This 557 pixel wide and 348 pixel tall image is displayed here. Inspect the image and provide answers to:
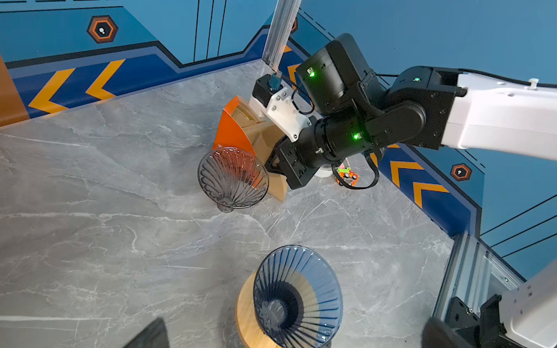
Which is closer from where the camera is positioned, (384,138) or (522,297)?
(384,138)

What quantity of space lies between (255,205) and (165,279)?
18.5 cm

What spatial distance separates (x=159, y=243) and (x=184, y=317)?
0.11m

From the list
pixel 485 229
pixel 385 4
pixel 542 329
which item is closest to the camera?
pixel 542 329

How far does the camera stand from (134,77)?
22.38 inches

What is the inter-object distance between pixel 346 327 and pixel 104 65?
608 millimetres

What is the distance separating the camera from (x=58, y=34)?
0.43 m

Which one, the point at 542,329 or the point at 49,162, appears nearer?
the point at 542,329

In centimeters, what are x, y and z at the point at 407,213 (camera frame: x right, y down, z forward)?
(32.2, 9.3, 62.8)

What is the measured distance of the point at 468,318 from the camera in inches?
19.70

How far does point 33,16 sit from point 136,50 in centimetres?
15.5

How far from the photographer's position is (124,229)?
1.313ft

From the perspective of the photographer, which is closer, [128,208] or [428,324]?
[428,324]

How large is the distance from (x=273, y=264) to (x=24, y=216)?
0.34 meters

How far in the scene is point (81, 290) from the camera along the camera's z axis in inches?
13.48

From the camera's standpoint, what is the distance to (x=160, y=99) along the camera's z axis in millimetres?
572

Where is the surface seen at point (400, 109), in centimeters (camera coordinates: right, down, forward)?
(12.1, -5.9, 25.4)

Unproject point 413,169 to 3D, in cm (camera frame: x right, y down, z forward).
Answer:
(37.0, -1.1, 69.6)

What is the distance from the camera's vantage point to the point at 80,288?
34.4cm

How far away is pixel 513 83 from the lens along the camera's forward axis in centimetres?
23.5

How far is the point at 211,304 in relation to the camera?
37.8cm

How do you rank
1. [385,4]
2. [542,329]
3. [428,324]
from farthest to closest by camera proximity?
[385,4] → [542,329] → [428,324]

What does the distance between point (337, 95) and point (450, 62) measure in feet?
1.39
